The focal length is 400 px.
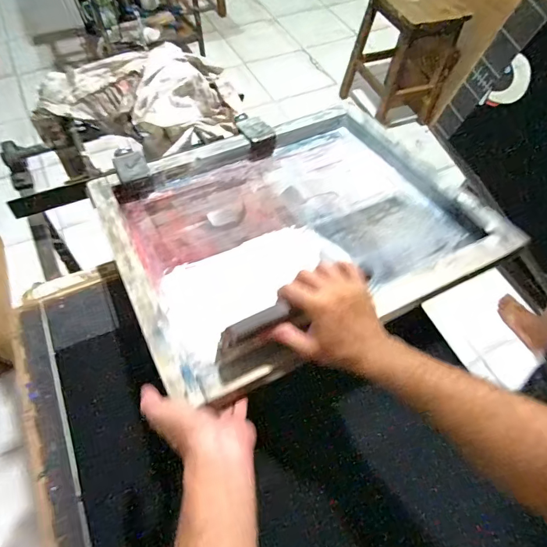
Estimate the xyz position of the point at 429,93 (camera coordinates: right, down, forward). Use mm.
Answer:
(735, -845, 1879)

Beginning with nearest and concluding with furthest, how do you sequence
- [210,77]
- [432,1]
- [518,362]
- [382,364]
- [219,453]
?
[219,453] → [382,364] → [210,77] → [518,362] → [432,1]

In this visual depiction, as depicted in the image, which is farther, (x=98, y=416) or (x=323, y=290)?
(x=98, y=416)

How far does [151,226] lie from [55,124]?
0.399 meters

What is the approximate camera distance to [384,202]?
0.711m

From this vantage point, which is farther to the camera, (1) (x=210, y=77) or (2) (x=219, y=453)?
(1) (x=210, y=77)

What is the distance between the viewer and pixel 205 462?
0.337 metres

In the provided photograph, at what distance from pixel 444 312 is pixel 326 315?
1.159m

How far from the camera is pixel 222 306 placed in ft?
1.925

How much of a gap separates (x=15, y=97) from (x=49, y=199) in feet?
6.579

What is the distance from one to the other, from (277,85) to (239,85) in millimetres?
238

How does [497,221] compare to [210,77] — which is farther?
[210,77]

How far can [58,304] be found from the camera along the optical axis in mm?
645

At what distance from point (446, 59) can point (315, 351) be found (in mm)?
1798

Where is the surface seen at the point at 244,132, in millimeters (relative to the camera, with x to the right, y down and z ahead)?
(-57, -278, 786)

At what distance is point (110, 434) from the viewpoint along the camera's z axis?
1.817 feet

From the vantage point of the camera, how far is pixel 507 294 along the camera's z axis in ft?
5.115

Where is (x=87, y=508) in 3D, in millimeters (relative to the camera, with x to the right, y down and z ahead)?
(-232, 293, 498)

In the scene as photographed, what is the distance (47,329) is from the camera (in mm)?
621

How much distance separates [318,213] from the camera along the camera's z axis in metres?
0.693

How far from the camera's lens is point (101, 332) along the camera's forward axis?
634 mm

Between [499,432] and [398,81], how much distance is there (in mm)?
1910

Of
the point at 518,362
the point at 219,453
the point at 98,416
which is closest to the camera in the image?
the point at 219,453
